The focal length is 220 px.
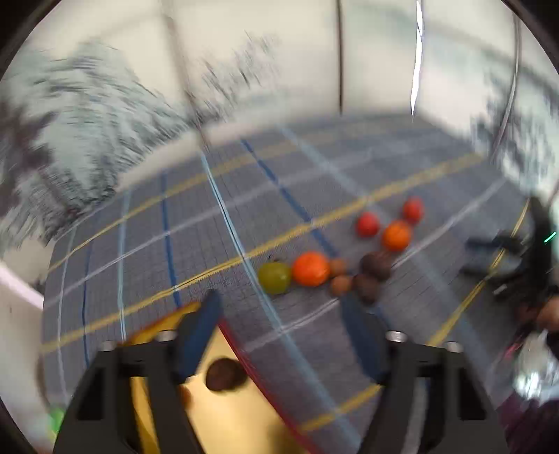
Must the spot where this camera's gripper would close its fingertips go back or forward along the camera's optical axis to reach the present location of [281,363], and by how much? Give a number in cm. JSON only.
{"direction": "forward", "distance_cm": 6.0}

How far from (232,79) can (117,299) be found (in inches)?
22.92

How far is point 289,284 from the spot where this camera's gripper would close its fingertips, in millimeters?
116

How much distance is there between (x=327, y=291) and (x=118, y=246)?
362mm

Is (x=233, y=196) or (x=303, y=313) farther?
(x=233, y=196)

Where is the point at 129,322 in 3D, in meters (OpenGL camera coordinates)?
(-0.208, -0.118, -0.225)

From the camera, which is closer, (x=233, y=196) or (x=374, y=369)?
(x=374, y=369)

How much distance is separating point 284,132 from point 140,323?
1.598 feet

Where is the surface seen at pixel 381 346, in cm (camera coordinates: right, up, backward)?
(3.9, -4.3, -6.9)

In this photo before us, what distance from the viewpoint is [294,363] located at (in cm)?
18.9

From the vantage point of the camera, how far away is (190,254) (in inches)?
11.26

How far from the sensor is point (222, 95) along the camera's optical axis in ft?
1.61

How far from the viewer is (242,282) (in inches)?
9.95

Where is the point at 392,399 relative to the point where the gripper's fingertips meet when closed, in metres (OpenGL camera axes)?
(0.034, -0.014, 0.087)

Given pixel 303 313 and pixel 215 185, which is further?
pixel 215 185

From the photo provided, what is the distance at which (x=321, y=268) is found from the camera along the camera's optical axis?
22.2cm

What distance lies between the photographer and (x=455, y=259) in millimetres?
231

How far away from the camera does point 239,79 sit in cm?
47.2

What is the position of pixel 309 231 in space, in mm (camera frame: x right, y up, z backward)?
(39, 7, -288)

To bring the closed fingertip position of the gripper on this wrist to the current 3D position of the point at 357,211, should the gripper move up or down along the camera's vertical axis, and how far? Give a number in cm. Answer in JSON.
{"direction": "up", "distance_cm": 7.2}

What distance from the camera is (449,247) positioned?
24.3 centimetres

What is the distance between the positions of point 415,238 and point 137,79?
67.4 cm

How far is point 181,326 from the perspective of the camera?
3.10 inches

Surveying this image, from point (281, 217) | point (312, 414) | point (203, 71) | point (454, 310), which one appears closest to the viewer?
point (312, 414)

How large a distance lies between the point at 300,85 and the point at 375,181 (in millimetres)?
438

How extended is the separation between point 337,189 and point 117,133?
563mm

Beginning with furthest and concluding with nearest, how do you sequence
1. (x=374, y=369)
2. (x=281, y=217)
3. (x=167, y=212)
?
1. (x=167, y=212)
2. (x=281, y=217)
3. (x=374, y=369)
